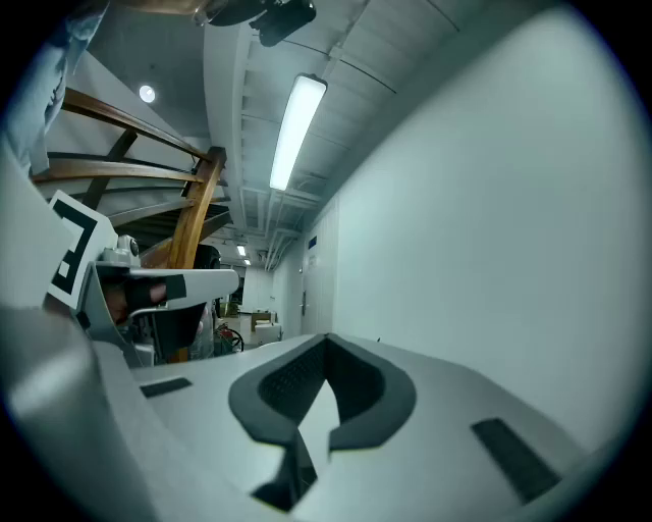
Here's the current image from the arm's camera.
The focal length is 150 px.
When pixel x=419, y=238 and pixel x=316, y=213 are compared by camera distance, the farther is pixel x=316, y=213.
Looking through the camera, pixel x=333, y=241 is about 137cm away.
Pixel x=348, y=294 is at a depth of 104cm.
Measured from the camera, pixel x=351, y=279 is 104cm away.
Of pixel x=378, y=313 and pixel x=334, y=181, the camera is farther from pixel x=334, y=181.
